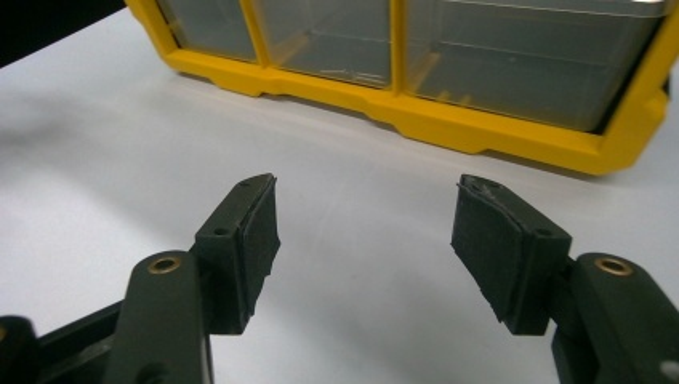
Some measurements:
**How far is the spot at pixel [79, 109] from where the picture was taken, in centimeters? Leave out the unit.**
33.9

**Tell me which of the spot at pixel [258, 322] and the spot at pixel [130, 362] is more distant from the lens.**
spot at pixel [258, 322]

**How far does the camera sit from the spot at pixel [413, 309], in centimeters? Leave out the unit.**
16.5

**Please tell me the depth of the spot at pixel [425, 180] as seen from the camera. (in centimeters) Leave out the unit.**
21.7

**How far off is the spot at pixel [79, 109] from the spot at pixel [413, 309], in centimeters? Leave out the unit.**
36.5

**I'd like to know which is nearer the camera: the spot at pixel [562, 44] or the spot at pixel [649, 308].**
spot at pixel [649, 308]

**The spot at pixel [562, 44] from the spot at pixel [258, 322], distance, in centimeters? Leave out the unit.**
19.8

